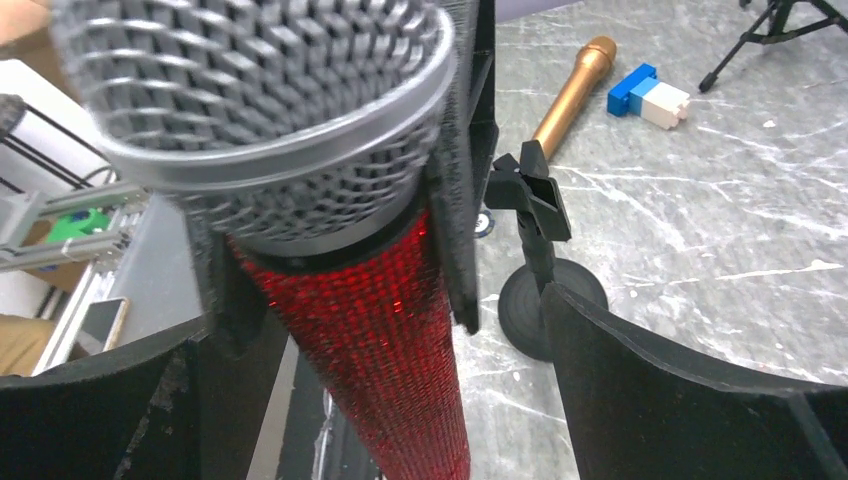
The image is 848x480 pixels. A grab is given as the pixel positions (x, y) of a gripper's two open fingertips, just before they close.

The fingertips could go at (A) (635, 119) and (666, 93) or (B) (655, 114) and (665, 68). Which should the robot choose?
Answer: A

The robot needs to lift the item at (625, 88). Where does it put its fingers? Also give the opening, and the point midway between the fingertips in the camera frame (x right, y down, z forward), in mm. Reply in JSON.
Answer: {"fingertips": [[651, 129], [662, 78]], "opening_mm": 90, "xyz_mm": [279, -167, 534]}

